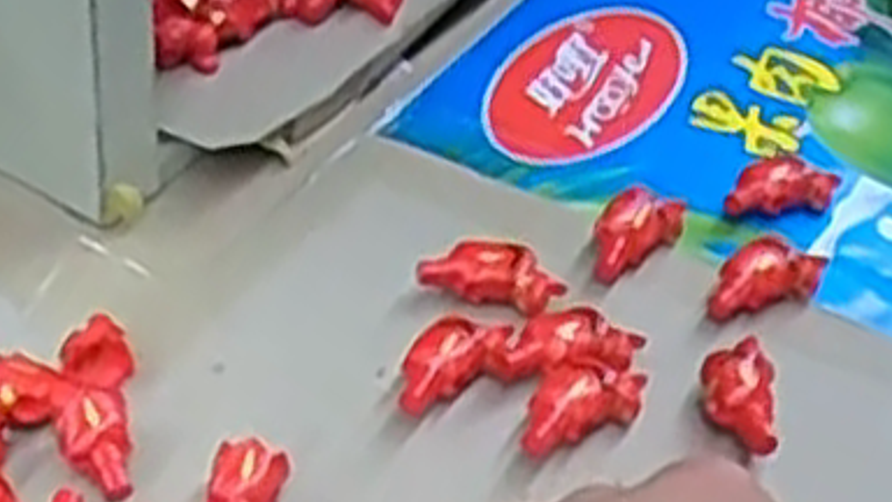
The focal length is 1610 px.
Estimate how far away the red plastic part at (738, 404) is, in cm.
40.2
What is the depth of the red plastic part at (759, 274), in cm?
44.2
